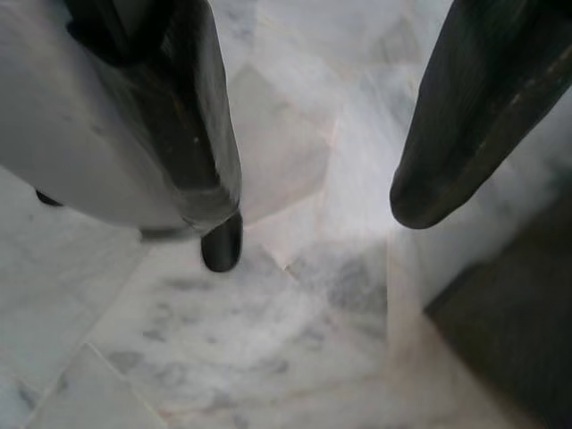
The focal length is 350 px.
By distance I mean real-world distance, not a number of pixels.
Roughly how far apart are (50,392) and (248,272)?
0.370 meters

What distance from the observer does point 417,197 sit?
8.6 cm

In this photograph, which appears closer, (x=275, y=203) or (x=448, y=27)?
(x=448, y=27)

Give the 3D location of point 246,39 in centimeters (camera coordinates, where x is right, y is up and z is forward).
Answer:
(-7.8, 33.3, 64.4)

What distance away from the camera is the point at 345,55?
65.9cm

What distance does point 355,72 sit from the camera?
657 millimetres

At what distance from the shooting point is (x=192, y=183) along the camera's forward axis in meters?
0.069

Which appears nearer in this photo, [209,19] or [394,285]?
[209,19]

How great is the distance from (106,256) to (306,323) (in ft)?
1.162

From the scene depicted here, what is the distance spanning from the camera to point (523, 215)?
2.403ft

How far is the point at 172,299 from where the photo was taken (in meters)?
0.586

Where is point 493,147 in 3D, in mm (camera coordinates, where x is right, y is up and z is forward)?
(37, 13, 63)

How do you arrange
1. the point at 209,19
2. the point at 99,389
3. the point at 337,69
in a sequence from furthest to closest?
1. the point at 337,69
2. the point at 99,389
3. the point at 209,19

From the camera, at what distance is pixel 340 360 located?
0.600 m

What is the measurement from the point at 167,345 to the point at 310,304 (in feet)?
0.812

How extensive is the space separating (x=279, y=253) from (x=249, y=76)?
325mm

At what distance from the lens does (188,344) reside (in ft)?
1.909

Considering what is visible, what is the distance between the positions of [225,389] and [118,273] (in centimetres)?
26.2

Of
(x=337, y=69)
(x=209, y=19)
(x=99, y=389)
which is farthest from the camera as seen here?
(x=337, y=69)

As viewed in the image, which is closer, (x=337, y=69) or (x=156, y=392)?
(x=156, y=392)

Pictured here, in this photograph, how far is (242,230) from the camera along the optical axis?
0.605 meters

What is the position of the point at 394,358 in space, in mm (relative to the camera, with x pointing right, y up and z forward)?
(185, -243, 609)

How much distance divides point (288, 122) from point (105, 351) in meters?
0.497
